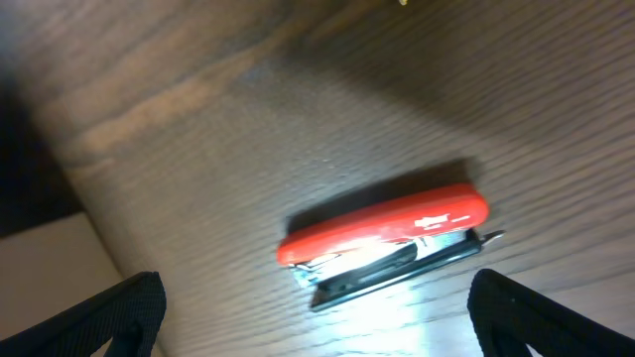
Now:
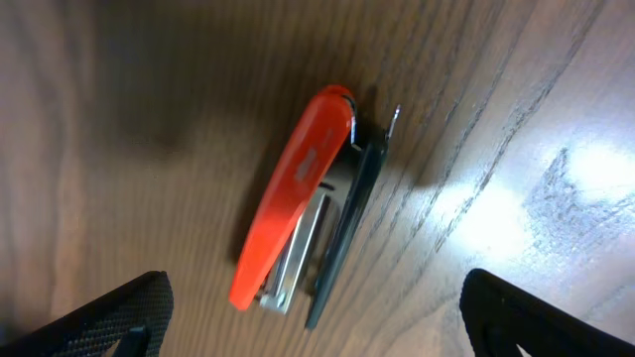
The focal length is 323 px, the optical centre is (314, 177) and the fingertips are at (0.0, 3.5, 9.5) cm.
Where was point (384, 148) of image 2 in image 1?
[478, 249]
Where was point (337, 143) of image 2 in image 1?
[466, 224]
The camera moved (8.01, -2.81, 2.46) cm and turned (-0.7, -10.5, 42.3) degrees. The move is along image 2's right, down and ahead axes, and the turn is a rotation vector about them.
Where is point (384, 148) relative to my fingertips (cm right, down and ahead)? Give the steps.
In image 1: (478, 249)
Lens distortion: small
Without the rotation = (478, 249) rotated by (0.7, 10.5, -42.3) degrees = (562, 86)
Parallax in x = 562 − 384 = 178 px
Pixels from centre = 562 − 314 = 248 px
Depth = (focal length × move right − pixels from centre × move ahead) ÷ parallax = (323 × 8.01 − 248 × 2.46) ÷ 178 = (2587.23 − 610.08) ÷ 178 = 1977.15 ÷ 178 = 11.1 cm
Right of the camera = (x − centre x) × depth ÷ focal length = (384 − 314) × 11.1 ÷ 323 = 2.4 cm
Down from the camera = (y − centre y) × depth ÷ focal length = (148 − 177) × 11.1 ÷ 323 = -1.0 cm
From the fingertips = (right, down, depth) − fingertips = (2.4, -1.0, 11.1) − (0.0, 3.5, 9.5) = (2.4, -4.5, 1.6) cm
Between the fingers? no
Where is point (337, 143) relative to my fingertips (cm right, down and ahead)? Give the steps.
In image 1: (466, 224)
Lens distortion: small
Without the rotation = (466, 224) rotated by (0.7, 10.5, -42.3) degrees = (530, 75)
Parallax in x = 530 − 337 = 193 px
Pixels from centre = 530 − 314 = 216 px
Depth = (focal length × move right − pixels from centre × move ahead) ÷ parallax = (323 × 8.01 − 216 × 2.46) ÷ 193 = (2587.23 − 531.36) ÷ 193 = 2055.87 ÷ 193 = 10.7 cm
Right of the camera = (x − centre x) × depth ÷ focal length = (337 − 314) × 10.7 ÷ 323 = 0.8 cm
Down from the camera = (y − centre y) × depth ÷ focal length = (143 − 177) × 10.7 ÷ 323 = -1.1 cm
From the fingertips = (right, down, depth) − fingertips = (0.8, -1.1, 10.7) − (0.0, 3.5, 9.5) = (0.8, -4.6, 1.2) cm
Between the fingers? no
